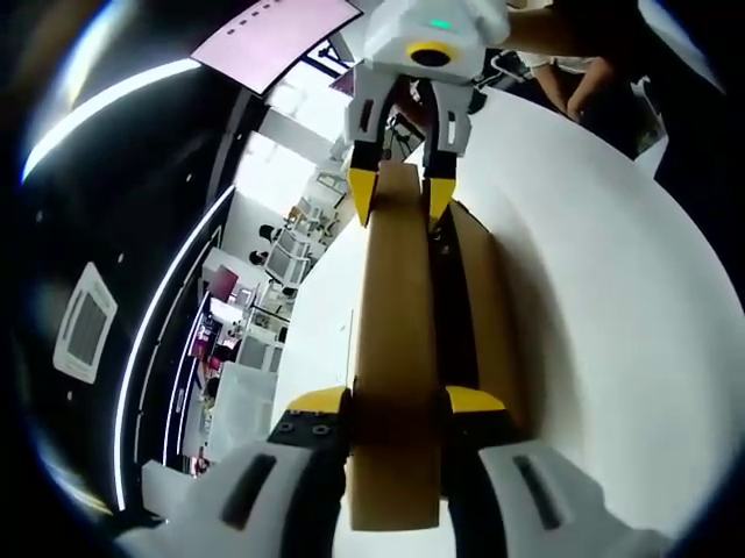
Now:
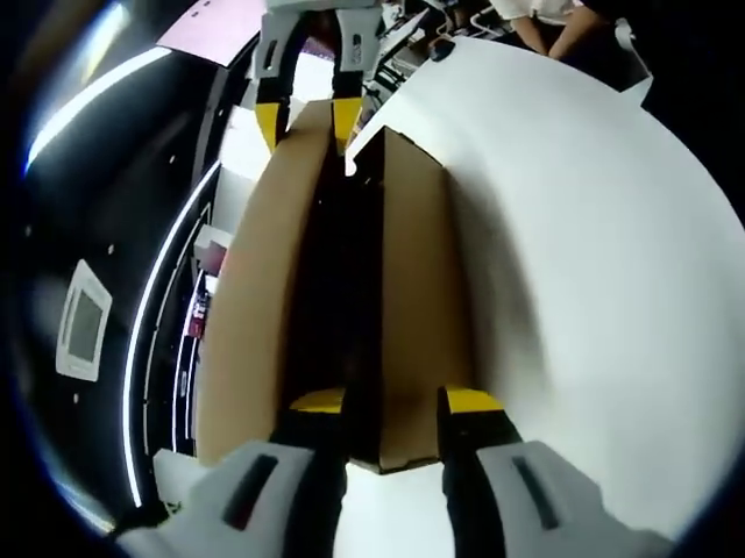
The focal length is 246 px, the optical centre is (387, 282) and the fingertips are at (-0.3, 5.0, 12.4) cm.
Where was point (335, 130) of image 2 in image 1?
[430, 209]
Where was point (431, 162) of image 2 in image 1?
[480, 228]
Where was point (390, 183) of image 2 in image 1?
[463, 254]
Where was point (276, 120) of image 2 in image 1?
[372, 189]
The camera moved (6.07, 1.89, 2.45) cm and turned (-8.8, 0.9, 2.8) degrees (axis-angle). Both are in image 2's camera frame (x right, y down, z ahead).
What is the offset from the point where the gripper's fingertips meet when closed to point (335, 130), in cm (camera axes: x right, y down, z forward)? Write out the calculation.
In image 1: (430, 209)
Lens distortion: too large to triangulate
Depth by eye ≈ 15.9 cm
Right of the camera ≈ -4.0 cm
Down from the camera ≈ -11.7 cm
Offset = (right, down, depth) - fingertips = (-4.0, -11.7, 15.9) - (-0.3, 5.0, 12.4) = (-3.7, -16.7, 3.5) cm
Between the fingers? no
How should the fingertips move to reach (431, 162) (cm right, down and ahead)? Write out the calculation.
In image 1: (480, 228)
Lens distortion: too large to triangulate
Depth by eye ≈ 24.8 cm
Right of the camera ≈ 4.9 cm
Down from the camera ≈ -13.5 cm
Offset = (right, down, depth) - fingertips = (4.9, -13.5, 24.8) - (-0.3, 5.0, 12.4) = (5.2, -18.5, 12.4) cm
Between the fingers? no
